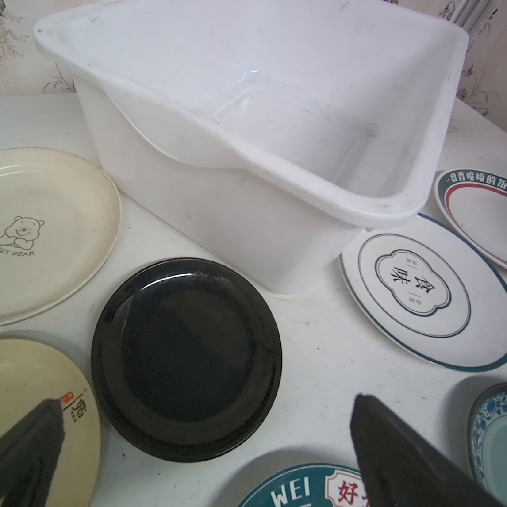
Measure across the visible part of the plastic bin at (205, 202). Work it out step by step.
Actual size ≈ 28.5 cm
Edges: (44, 55), (432, 179)
Size in the image = sqrt((432 - 44)^2 + (179 - 55)^2) = 407 px
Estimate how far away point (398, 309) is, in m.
0.301
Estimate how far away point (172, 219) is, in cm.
30.1
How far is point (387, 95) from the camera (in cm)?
45.2
